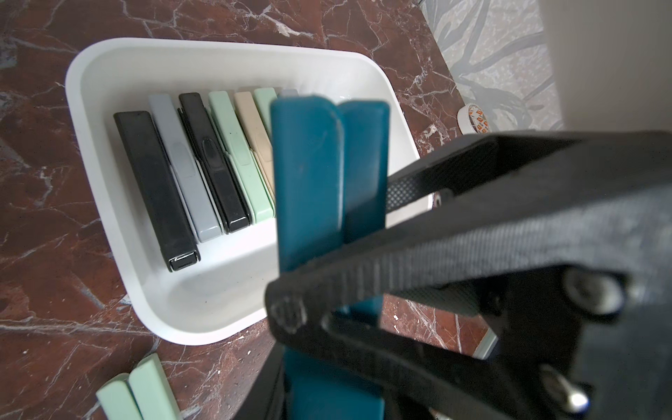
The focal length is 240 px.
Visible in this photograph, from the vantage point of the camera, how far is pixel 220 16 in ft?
1.065

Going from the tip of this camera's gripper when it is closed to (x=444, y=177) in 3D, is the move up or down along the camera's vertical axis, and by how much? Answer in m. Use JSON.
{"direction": "up", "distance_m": 0.060}

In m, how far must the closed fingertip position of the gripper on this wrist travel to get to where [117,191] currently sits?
0.196

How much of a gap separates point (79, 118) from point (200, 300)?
169 mm

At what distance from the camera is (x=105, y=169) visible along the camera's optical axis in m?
0.176

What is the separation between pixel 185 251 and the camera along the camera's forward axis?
215mm

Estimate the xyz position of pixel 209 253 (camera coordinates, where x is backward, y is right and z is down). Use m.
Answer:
(-0.251, -0.134, 0.045)

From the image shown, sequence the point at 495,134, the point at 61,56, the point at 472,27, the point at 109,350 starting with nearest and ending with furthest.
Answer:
1. the point at 495,134
2. the point at 109,350
3. the point at 61,56
4. the point at 472,27

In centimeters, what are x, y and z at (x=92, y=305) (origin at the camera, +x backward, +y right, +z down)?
(-20.4, -21.0, 7.8)

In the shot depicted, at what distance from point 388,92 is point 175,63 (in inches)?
10.68

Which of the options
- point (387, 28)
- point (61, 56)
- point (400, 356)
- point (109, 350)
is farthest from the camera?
point (387, 28)

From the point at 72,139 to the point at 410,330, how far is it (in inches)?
17.95

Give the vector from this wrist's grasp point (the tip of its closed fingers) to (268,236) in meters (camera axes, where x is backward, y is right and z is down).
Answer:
(-0.191, -0.081, -0.019)

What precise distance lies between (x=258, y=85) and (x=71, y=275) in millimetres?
255

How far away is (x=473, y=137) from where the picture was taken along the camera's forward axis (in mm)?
85

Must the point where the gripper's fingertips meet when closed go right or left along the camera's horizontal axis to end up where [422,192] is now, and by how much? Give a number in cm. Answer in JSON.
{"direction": "right", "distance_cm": 3.1}

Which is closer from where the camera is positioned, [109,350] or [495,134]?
[495,134]

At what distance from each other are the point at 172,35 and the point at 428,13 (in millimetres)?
658

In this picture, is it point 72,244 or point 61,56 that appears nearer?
point 72,244

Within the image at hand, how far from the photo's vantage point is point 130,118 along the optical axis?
21.1cm

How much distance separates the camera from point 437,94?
0.554m

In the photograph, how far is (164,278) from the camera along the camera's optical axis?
8.41 inches

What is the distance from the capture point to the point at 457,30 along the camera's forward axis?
2.014 ft

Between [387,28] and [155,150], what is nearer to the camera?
[155,150]

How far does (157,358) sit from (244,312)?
8.7 cm

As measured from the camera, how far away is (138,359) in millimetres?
210

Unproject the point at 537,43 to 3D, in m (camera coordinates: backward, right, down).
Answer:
(-0.515, 0.446, -0.339)
